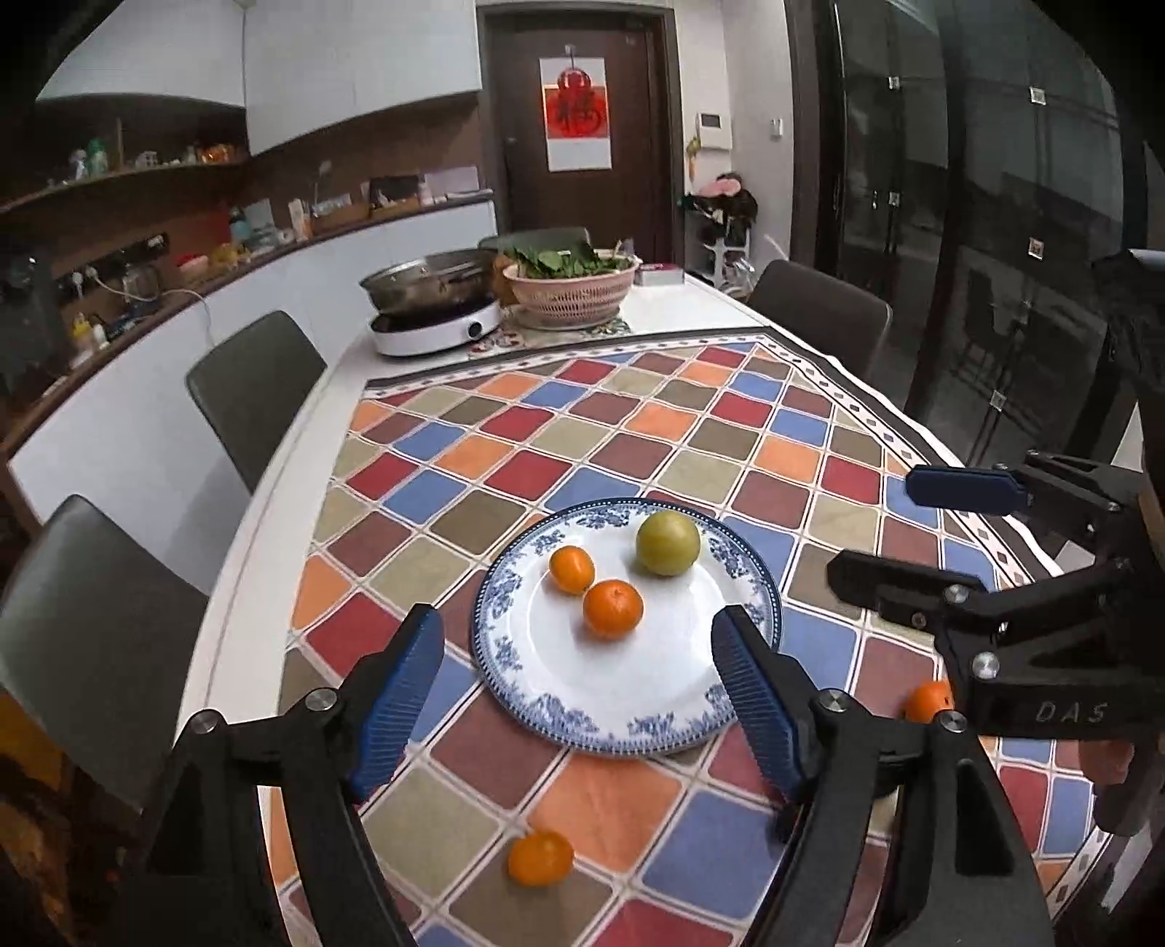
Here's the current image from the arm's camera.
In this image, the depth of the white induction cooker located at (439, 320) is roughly 68.8cm.
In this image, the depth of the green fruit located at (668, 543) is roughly 31.7cm.
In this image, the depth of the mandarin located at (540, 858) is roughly 16.9cm.
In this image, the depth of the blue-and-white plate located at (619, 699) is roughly 25.9cm.
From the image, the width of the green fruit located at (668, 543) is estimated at 5.0cm.
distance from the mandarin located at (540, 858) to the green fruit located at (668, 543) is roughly 22.4cm
